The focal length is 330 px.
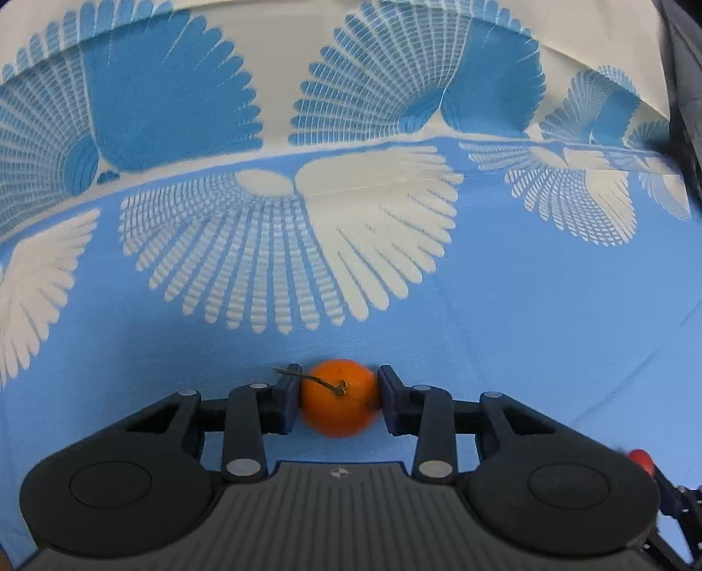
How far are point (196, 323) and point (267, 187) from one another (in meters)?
0.110

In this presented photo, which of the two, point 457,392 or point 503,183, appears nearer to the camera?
point 457,392

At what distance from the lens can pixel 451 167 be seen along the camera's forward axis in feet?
0.819

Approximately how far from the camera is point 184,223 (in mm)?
204

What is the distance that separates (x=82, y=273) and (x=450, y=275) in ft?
0.843

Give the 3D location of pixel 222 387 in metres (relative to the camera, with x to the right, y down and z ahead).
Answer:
(-0.063, 0.049, 0.159)

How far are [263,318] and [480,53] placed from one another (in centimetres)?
28.3

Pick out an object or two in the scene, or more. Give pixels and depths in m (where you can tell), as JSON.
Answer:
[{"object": "small orange mandarin", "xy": [339, 401], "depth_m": 0.127}, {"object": "tomato", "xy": [641, 459]}, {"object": "blue tablecloth", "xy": [527, 316], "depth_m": 0.191}]

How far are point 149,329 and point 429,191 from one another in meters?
0.216

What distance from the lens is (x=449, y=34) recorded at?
0.644 feet

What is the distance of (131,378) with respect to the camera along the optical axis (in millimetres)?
155

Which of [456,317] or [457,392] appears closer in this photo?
[457,392]

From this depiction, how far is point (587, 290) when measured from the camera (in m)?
0.205

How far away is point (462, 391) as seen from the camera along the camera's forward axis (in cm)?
16.7

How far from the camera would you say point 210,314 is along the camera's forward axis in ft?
0.582

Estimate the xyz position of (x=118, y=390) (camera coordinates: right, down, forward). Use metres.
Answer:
(-0.129, 0.056, 0.150)

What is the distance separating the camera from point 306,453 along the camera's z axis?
14.7cm

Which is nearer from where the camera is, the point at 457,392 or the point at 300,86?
the point at 457,392
